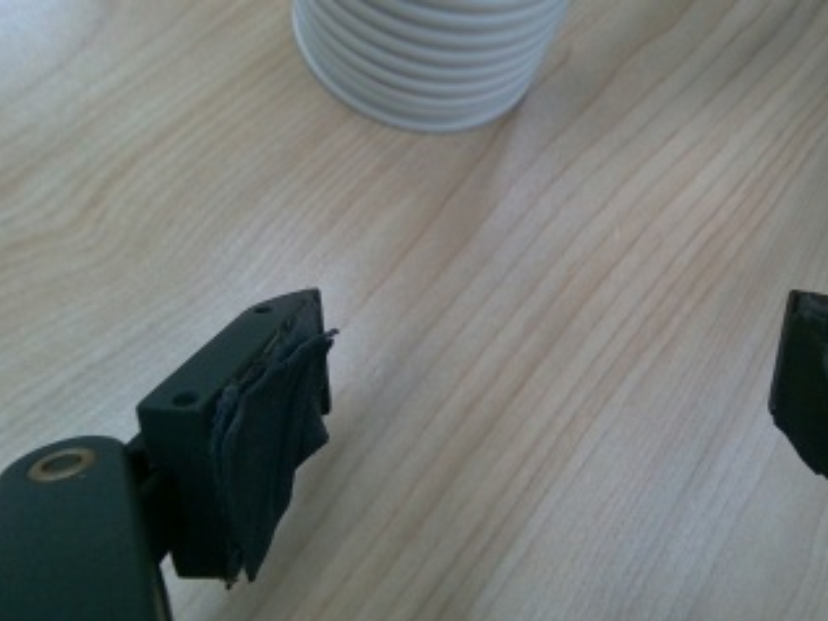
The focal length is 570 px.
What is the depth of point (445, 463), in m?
0.130
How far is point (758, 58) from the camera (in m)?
0.204
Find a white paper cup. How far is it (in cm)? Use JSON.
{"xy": [427, 61], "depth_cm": 13.3}
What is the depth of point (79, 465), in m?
0.063
